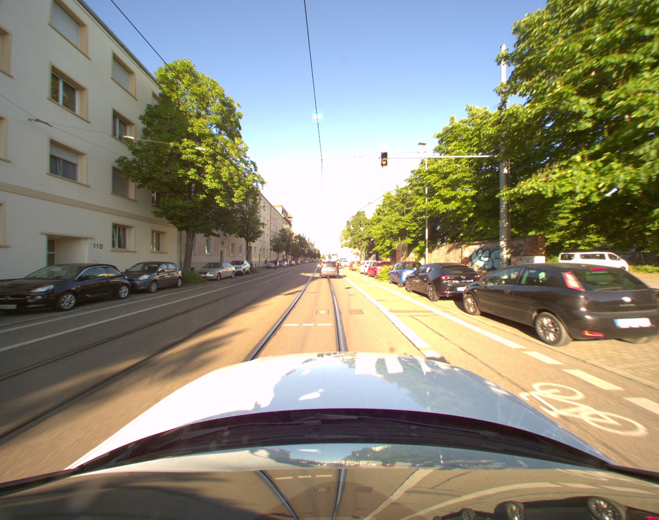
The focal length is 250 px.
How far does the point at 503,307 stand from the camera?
18.5 feet

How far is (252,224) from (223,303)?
2374 centimetres

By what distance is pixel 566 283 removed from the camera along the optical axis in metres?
4.33

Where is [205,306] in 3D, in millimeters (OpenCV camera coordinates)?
(-4037, 1517, 8156)

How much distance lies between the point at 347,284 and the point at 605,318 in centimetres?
1173

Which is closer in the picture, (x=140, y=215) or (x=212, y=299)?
(x=212, y=299)

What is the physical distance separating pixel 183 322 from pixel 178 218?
11932mm

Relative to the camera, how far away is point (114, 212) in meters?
14.0

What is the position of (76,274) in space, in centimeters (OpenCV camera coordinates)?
(-960, 54, 956)

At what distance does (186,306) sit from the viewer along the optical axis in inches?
329

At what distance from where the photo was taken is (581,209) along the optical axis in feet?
27.5

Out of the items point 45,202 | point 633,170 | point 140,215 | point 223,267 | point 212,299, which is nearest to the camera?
point 633,170

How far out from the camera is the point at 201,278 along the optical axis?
1718 centimetres

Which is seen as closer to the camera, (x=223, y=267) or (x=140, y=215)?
(x=140, y=215)

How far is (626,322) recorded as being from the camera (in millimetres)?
3938

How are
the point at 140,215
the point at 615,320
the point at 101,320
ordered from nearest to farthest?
the point at 615,320 < the point at 101,320 < the point at 140,215

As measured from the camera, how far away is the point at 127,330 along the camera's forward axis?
5551mm

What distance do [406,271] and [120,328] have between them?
12191mm

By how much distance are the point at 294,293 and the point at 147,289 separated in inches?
281

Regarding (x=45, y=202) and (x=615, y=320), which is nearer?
(x=615, y=320)

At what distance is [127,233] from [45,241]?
488 cm

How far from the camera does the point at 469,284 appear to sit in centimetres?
731

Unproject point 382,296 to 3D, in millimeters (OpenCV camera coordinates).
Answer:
(2273, 1519, 10449)
